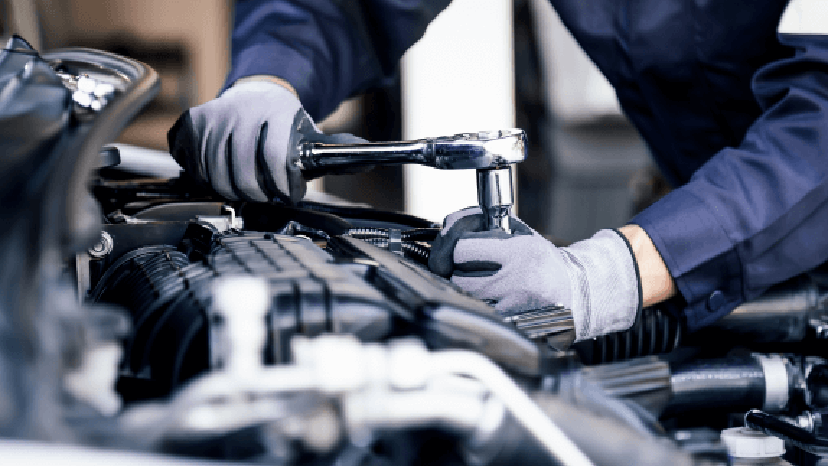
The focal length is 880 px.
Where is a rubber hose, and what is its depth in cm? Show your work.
Location: (635, 339)
Opposite edges: (579, 355), (680, 325)
Apparent size = sqrt((680 - 579)^2 + (355 - 325)^2) = 105 px
Actual size ≈ 10.3 cm
Depth = focal length * actual size / apparent size = 880 * 10.3 / 105 = 86.3 cm
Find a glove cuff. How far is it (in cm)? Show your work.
Location: (602, 284)
Opposite edges: (600, 231), (605, 333)
Apparent size = sqrt((605 - 600)^2 + (333 - 231)^2) = 102 px
Actual size ≈ 9.6 cm
Depth = focal length * actual size / apparent size = 880 * 9.6 / 102 = 82.8 cm
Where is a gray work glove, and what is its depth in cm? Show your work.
Location: (541, 271)
Opposite edges: (433, 244), (641, 297)
Apparent size = sqrt((641 - 433)^2 + (297 - 244)^2) = 215 px
Actual size ≈ 18.6 cm
Depth = focal length * actual size / apparent size = 880 * 18.6 / 215 = 76.1 cm
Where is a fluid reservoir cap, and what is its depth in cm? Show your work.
Location: (752, 443)
Opposite edges: (721, 437), (784, 449)
Apparent size = sqrt((784 - 721)^2 + (449 - 437)^2) = 64 px
Actual size ≈ 4.9 cm
Depth = focal length * actual size / apparent size = 880 * 4.9 / 64 = 67.4 cm
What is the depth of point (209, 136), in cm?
89.8
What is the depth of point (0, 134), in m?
0.49
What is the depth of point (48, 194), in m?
0.45
